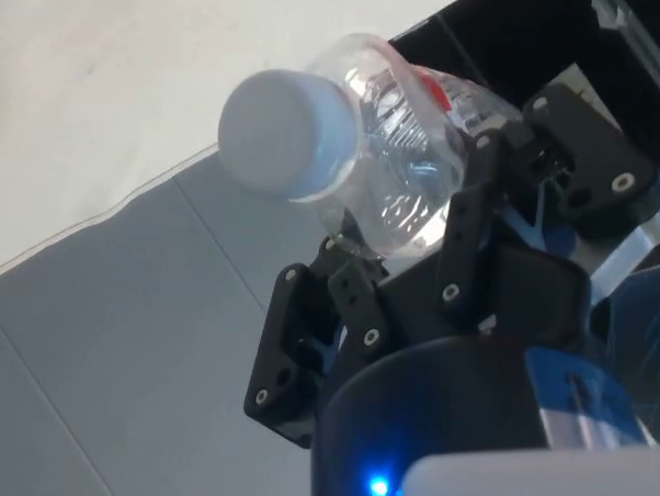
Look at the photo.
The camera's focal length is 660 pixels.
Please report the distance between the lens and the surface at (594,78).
78in
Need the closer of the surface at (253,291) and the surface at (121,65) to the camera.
the surface at (121,65)
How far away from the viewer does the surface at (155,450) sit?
43in
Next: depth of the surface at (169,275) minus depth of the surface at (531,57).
-40in
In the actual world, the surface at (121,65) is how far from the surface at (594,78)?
73in
